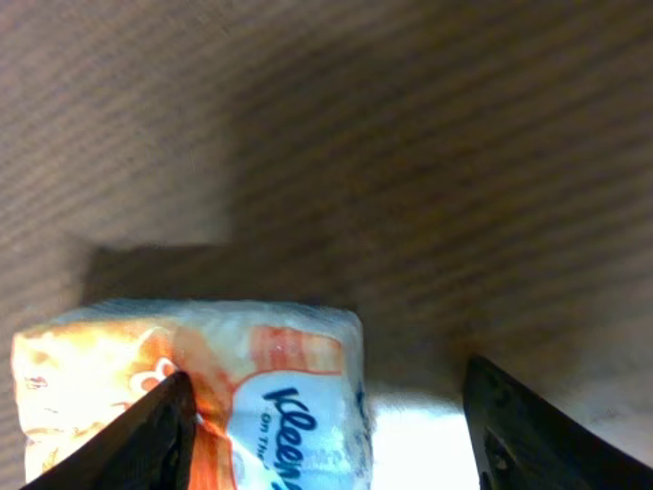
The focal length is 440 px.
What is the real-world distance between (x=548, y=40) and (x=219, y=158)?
73mm

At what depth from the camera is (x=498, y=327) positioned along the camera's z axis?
0.098 meters

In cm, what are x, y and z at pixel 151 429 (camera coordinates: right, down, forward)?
(-3.1, 3.2, 7.6)

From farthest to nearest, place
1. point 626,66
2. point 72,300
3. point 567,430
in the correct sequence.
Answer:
point 72,300 > point 626,66 > point 567,430

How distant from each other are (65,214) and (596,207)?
0.125 meters

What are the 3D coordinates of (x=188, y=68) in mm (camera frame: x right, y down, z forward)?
(-32, -41, 100)

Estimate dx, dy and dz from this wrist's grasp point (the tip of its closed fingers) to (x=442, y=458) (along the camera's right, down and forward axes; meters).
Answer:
(0.030, 0.016, 0.010)

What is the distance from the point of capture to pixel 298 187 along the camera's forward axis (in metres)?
0.100

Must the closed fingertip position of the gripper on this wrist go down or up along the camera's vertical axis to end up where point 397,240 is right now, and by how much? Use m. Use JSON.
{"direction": "up", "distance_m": 0.035}

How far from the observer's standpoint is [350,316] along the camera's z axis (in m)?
0.101

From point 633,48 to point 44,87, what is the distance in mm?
131

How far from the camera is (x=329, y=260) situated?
0.335 ft

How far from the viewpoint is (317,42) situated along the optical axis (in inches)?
3.71

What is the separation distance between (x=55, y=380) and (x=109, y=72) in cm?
7.3

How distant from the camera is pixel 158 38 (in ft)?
0.330

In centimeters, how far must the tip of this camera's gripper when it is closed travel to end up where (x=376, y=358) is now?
1.9

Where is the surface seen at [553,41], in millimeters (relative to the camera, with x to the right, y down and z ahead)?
(44, -40, 86)

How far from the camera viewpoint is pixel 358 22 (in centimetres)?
9.2

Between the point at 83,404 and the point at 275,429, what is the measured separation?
44 millimetres

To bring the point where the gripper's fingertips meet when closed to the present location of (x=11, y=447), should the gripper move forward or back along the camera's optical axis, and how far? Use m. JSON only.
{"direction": "forward", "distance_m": 0.035}

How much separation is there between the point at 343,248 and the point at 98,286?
6.6cm

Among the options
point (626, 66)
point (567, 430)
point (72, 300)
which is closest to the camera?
point (567, 430)

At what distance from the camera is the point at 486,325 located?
9.8 centimetres

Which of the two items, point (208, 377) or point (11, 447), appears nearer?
point (208, 377)

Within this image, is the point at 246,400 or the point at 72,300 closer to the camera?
the point at 246,400

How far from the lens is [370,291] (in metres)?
0.102

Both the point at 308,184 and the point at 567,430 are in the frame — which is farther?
the point at 308,184
